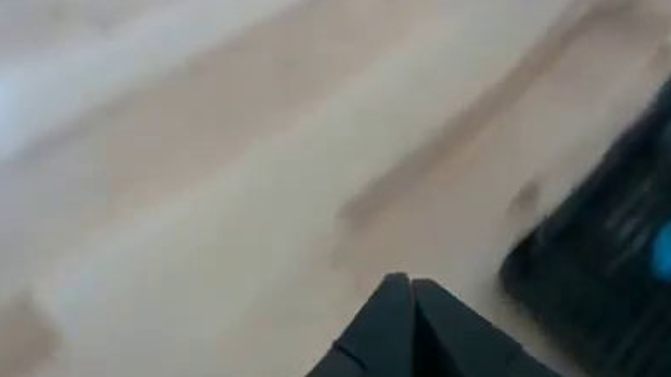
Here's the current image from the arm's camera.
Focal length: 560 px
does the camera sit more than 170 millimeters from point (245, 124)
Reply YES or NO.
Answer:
YES.
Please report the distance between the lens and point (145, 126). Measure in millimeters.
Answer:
Looks like 274 millimeters.
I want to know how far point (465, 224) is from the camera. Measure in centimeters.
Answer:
Point (465, 224) sits about 26.2 centimeters away.
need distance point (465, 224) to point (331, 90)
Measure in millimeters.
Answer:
roughly 101 millimeters
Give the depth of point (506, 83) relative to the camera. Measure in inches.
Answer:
That's 13.1 inches.
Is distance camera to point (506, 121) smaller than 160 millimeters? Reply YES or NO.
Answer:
NO.
